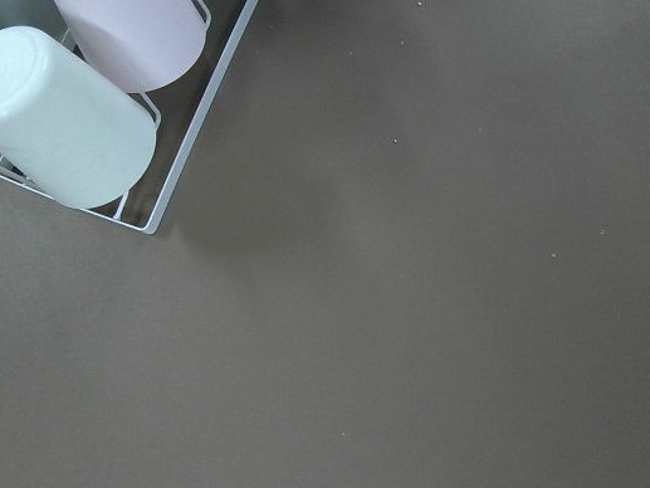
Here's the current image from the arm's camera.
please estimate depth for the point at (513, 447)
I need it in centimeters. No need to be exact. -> around 37 centimeters
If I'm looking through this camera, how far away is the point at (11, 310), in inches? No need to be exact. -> around 17 inches
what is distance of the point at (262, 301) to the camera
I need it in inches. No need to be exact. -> around 16 inches
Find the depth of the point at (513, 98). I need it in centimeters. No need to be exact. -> around 41 centimeters
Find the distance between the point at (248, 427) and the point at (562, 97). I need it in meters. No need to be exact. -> around 0.31 meters
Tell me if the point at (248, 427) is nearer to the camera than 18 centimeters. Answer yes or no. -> no
